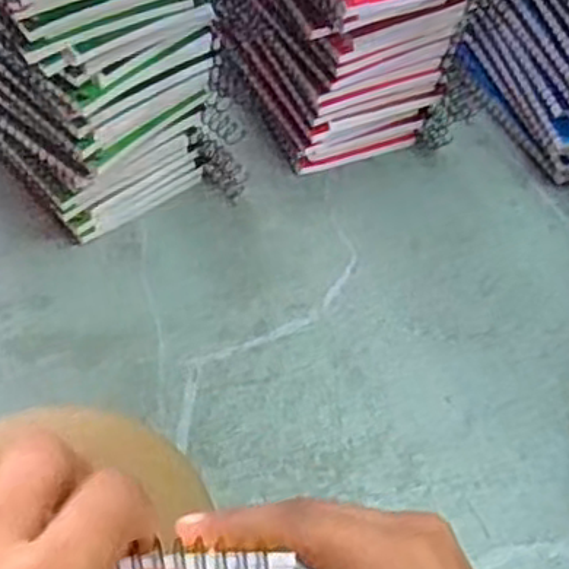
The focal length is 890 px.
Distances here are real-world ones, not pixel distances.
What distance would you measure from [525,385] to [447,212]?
11.3 cm

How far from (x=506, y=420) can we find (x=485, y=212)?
131mm

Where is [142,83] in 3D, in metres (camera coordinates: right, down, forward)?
(-0.069, -0.098, 0.422)

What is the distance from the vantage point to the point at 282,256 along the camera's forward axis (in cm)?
49.3

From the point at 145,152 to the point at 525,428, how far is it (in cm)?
24.2

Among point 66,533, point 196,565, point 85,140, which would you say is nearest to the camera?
point 66,533

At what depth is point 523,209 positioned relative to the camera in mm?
526

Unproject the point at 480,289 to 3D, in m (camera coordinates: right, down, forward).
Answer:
(0.107, 0.002, 0.488)

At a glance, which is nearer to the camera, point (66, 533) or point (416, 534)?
point (66, 533)

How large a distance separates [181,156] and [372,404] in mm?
173

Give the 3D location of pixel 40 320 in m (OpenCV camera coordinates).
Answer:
(-0.125, 0.017, 0.459)

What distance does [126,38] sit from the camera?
39.0 centimetres

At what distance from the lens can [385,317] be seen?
0.475 m

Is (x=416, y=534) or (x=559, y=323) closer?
(x=416, y=534)

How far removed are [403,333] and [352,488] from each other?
0.087m

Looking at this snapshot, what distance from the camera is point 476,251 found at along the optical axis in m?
0.502

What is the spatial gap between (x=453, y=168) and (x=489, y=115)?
5.0 cm

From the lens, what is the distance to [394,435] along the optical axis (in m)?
0.442

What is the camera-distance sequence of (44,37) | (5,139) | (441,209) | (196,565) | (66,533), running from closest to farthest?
1. (66,533)
2. (196,565)
3. (44,37)
4. (5,139)
5. (441,209)

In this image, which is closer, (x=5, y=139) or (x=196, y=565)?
(x=196, y=565)

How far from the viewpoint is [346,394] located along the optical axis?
0.452 m

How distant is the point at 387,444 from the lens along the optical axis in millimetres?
439

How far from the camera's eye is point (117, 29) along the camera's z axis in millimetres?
383
